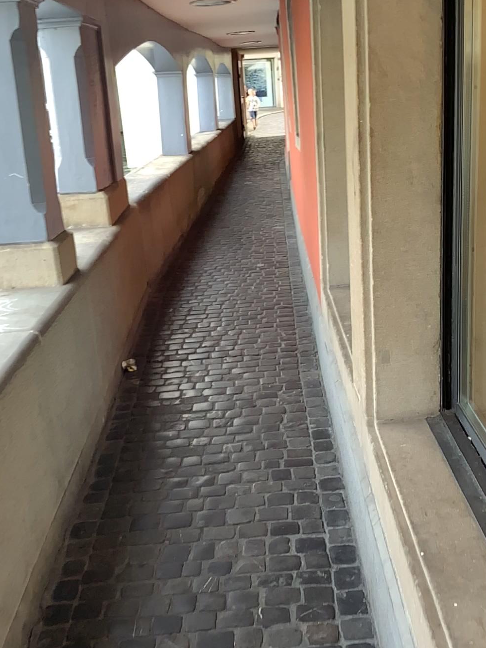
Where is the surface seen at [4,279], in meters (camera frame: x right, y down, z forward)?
(-0.95, -0.18, 3.22)

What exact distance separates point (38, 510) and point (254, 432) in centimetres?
116

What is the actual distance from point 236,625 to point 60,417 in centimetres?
104

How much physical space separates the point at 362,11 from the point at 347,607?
1613mm

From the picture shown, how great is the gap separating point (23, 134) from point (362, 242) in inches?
66.4

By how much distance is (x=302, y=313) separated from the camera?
4938mm

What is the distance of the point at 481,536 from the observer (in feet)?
5.35

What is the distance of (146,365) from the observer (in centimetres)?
436

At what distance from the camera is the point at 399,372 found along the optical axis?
2.18 meters

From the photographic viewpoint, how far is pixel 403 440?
2.10m

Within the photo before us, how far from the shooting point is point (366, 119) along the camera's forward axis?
78.6 inches

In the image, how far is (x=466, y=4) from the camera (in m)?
1.88

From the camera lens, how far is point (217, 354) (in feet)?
14.3

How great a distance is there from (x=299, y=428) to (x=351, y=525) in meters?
1.00

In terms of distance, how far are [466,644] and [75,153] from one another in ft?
12.7

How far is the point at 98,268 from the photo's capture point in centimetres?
413

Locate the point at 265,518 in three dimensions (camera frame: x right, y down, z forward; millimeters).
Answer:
(79, 674, 2755)

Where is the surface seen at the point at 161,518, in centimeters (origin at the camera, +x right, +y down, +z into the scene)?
(-29, 69, 282)
